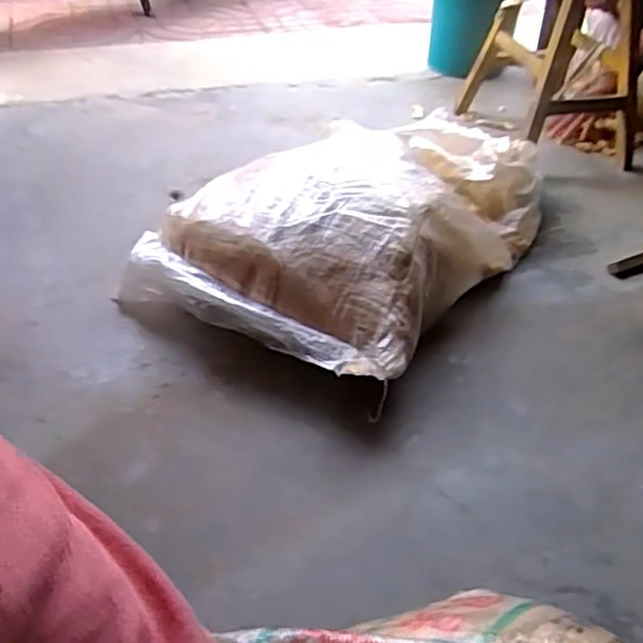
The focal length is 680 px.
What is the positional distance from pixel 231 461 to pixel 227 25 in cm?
216.0

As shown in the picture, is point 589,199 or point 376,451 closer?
point 376,451

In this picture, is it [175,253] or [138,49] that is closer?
[175,253]

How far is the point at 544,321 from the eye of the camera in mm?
1213

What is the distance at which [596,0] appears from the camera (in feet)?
6.23

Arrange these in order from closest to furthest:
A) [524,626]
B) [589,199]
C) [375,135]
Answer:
1. [524,626]
2. [375,135]
3. [589,199]

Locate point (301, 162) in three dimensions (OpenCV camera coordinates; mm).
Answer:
(-36, -250, 1175)

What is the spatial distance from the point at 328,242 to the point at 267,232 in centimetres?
9.7

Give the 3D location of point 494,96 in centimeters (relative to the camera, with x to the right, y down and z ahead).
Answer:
(47.9, -60.5, 204.9)

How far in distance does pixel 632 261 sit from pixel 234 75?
1395 millimetres

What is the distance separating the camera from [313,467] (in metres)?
0.91

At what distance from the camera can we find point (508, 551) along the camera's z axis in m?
0.80

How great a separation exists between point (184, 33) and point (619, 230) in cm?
180.5

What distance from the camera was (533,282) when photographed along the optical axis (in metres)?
1.31

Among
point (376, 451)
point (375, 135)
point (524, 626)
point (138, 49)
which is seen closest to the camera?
point (524, 626)

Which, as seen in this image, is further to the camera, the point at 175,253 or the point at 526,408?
the point at 175,253

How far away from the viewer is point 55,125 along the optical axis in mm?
1827

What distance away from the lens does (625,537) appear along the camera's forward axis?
83.3 centimetres

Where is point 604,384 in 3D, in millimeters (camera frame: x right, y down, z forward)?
(440, 106, 1075)

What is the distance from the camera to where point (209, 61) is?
2.27 meters

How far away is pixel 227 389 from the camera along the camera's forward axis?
40.32 inches

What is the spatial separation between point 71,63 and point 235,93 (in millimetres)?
573

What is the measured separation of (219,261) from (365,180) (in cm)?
26.0
